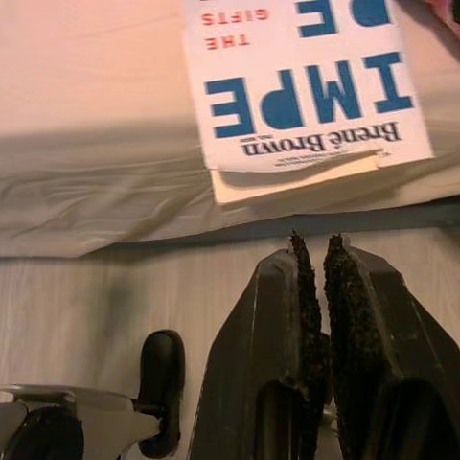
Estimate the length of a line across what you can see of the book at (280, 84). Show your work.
True size ≈ 15.2 cm
Edges: (191, 87), (410, 81)
Size in pixels = √((410 − 191)² + (87 − 81)²) = 219 px
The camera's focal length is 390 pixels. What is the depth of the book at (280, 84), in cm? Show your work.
Distance = focal length × true size / size in pixels = 390 × 15.2 / 219 = 27.1 cm
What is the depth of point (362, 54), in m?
0.27
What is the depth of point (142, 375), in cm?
63.8
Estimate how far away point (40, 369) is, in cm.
67.3
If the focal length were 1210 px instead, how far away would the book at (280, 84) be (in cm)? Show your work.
Distance = focal length × true size / size in pixels = 1210 × 15.2 / 219 = 84.0 cm
